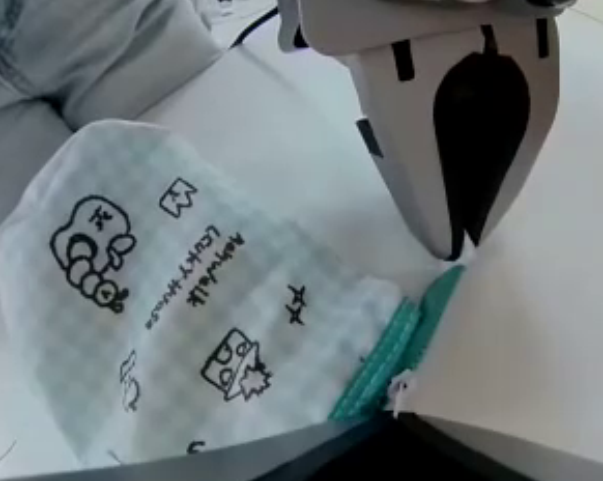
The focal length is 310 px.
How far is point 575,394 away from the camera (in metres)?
0.098

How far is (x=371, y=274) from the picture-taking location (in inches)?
5.98

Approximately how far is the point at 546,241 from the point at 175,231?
0.634 feet

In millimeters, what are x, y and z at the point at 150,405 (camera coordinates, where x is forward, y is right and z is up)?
(108, -58, -58)

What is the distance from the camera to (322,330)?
11.8 centimetres

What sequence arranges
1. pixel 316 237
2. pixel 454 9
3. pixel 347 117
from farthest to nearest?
pixel 347 117, pixel 316 237, pixel 454 9

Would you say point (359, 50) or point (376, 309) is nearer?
point (359, 50)

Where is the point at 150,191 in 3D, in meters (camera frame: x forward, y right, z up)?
(0.136, -0.066, 0.021)

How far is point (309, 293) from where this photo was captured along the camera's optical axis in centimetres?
12.6

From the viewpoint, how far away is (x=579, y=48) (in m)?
0.290

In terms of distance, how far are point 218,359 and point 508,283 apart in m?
0.141

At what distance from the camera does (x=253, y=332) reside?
117 millimetres

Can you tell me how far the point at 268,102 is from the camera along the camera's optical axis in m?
0.251

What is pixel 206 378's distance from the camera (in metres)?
0.112

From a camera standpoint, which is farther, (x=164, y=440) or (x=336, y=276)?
(x=336, y=276)

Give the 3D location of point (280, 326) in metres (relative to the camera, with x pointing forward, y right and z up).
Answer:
(0.118, -0.009, -0.032)

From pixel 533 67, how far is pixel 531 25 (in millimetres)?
17

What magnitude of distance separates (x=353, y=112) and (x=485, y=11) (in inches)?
5.93

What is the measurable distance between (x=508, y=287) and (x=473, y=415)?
0.069 meters

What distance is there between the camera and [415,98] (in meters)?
0.095

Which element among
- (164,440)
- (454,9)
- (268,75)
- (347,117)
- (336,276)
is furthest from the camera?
(268,75)

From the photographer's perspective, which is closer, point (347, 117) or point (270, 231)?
point (270, 231)
